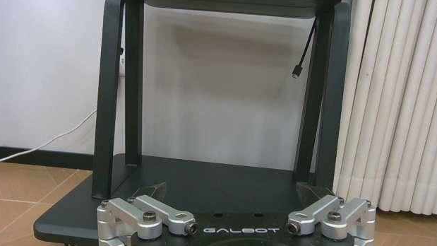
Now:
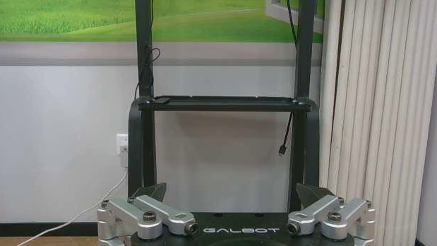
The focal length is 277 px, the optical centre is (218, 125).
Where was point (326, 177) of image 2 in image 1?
[349, 115]
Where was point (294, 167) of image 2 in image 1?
[309, 97]
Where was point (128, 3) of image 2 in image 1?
out of view
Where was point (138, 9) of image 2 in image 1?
out of view
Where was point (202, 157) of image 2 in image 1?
[199, 85]
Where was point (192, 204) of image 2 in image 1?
[184, 142]
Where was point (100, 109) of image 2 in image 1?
[83, 16]
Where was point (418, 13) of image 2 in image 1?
out of view
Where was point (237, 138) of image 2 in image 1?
[243, 65]
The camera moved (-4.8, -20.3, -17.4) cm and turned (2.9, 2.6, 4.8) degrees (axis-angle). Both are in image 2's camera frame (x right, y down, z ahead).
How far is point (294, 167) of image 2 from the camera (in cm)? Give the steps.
Same point in image 1: (309, 97)
Lens distortion: small
With the camera's turn undone = (309, 97) rotated by (-2.9, -2.6, -4.8) degrees = (293, 105)
Disparity in y = 105 - 167 = -62 px
Pixels from centre = 105 - 125 = -20 px
Depth = (focal length * move down - pixels from centre * move ahead) / disparity = (277 * (-20.3) - (-20) * (-17.4)) / (-62) = (-5623.1 - 348) / (-62) = -5971.1 / (-62) = 96.3 cm
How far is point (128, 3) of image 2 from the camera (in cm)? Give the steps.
Same point in image 1: out of view, so can't triangulate
Estimated depth: about 95.5 cm
